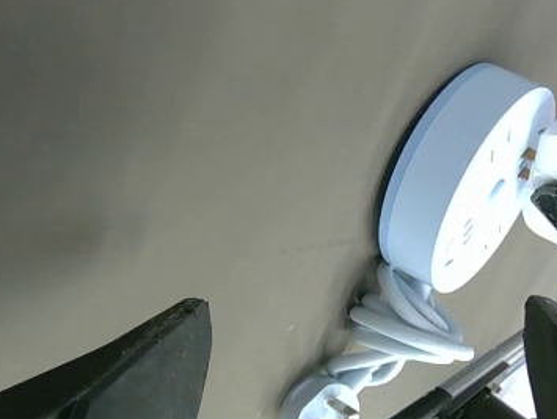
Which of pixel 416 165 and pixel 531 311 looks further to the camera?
pixel 416 165

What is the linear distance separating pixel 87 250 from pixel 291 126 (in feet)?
0.220

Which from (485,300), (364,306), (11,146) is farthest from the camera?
(485,300)

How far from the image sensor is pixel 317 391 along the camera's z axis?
0.923 feet

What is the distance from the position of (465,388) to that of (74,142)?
1.914 feet

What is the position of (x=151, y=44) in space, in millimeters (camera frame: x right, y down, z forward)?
(-26, -35, 136)

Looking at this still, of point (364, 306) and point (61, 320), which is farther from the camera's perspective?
point (364, 306)

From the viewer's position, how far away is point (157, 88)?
143 millimetres

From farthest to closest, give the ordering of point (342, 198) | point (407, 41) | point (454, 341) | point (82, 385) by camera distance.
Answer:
point (454, 341) > point (342, 198) > point (407, 41) > point (82, 385)

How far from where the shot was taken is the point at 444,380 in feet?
1.783

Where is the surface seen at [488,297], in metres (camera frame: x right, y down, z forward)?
(0.177, 0.074, 0.496)

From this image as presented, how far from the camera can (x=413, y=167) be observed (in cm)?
23.1

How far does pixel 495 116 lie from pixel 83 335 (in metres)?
0.157

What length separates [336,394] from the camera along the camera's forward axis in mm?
285

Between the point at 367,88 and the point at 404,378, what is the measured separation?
0.957 feet

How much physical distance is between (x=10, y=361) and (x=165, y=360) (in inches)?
2.23

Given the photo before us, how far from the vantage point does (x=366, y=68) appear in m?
0.195

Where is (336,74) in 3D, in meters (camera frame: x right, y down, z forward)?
(0.018, -0.041, 0.186)

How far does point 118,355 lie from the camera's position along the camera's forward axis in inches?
4.26

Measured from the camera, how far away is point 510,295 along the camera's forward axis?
0.564 meters

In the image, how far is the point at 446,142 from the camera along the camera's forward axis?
0.225 m

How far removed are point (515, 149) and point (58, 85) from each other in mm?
187

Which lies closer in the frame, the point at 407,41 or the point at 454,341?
the point at 407,41
